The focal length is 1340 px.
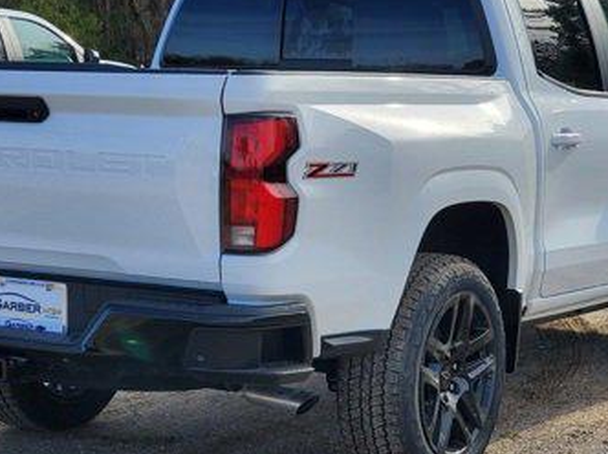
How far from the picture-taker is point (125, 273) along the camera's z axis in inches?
170

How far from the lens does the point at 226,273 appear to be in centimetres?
415

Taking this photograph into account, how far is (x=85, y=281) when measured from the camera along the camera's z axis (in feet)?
14.5

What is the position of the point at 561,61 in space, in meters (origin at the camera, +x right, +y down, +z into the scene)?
(1.13, -0.73, 5.88)

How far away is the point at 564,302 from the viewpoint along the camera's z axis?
19.2ft

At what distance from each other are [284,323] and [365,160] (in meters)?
0.63

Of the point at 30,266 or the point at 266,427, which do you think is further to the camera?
the point at 266,427

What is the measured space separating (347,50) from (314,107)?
5.54 feet

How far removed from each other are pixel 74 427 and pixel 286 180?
2379 mm

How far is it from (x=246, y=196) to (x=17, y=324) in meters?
1.01

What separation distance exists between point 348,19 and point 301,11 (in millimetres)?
233

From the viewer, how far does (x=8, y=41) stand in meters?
14.0

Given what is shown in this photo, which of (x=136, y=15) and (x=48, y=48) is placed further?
(x=136, y=15)

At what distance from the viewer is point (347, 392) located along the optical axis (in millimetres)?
4731

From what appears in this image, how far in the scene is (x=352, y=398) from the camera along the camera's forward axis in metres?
4.72

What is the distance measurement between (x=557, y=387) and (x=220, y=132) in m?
3.27

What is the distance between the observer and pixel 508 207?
5.20 metres

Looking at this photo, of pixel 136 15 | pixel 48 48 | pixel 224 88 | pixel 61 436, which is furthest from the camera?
pixel 136 15

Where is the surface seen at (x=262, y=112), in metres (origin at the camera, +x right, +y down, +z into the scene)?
(-0.13, -0.35, 4.09)

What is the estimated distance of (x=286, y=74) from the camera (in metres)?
4.19

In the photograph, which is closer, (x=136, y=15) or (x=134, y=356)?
(x=134, y=356)

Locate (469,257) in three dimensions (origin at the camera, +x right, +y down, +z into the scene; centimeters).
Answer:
(67, 12, 540)

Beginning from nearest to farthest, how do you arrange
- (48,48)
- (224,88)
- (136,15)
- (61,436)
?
(224,88) → (61,436) → (48,48) → (136,15)
